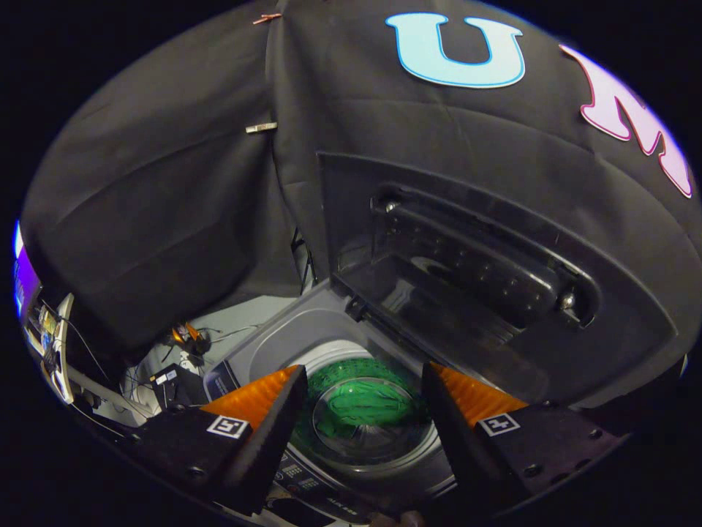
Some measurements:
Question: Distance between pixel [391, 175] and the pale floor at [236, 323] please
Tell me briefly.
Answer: About 1070 millimeters, straight-line.

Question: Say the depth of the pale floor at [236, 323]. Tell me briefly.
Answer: It's roughly 990 millimeters from the lens.

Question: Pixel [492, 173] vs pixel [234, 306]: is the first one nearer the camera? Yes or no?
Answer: yes

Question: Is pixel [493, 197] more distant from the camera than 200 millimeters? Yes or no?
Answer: no

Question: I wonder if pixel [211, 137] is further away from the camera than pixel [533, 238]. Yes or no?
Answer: yes

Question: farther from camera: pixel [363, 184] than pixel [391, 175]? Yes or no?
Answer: yes

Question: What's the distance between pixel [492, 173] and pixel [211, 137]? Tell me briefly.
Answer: roughly 819 millimeters

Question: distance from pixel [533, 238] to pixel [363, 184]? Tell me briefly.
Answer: Somewhere around 139 millimeters.

